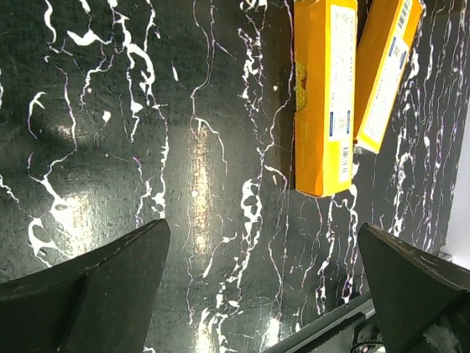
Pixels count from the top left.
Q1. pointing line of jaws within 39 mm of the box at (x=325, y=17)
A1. no

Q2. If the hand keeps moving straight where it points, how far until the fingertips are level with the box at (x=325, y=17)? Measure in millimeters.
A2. 215 mm

